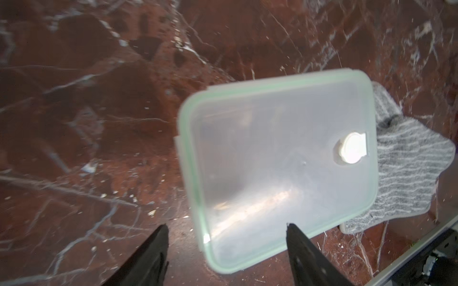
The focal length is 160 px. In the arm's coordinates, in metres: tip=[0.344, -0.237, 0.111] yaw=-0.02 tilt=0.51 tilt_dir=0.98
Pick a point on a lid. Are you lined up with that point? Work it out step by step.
Lid: at (275, 141)
Where the gripper would land: (216, 211)
Error right in the image ≈ 0.050 m
Error up in the image ≈ 0.049 m
Image right, in the arm's axes = (cos(yaw), sin(yaw)) = (cos(-0.02), sin(-0.02)) = (1.000, -0.020)
Image up, in the arm's axes = (-sin(yaw), cos(yaw)) = (0.020, 1.000)
Move = error right * image right + error up * image up = 0.050 * (1.000, -0.020) + 0.049 * (0.020, 1.000) = (0.051, 0.048) m
Goal = tip + move = (0.344, -0.237) + (0.051, 0.048) = (0.395, -0.189) m
Distance to move = sqrt(0.051^2 + 0.048^2) = 0.070 m
Lined up (within 0.02 m)? 0.070 >= 0.02, so no
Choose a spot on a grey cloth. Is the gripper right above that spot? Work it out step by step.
Grey cloth: at (415, 153)
Where the gripper would land: (216, 211)
Error right in the image ≈ 0.347 m
Error up in the image ≈ 0.026 m
Image right, in the arm's axes = (cos(yaw), sin(yaw)) = (cos(-0.02), sin(-0.02)) = (1.000, -0.020)
Image up, in the arm's axes = (-sin(yaw), cos(yaw)) = (0.020, 1.000)
Move = error right * image right + error up * image up = 0.347 * (1.000, -0.020) + 0.026 * (0.020, 1.000) = (0.348, 0.019) m
Goal = tip + move = (0.344, -0.237) + (0.348, 0.019) = (0.692, -0.218) m
Distance to move = sqrt(0.348^2 + 0.019^2) = 0.349 m
Lined up (within 0.02 m)? 0.349 >= 0.02, so no
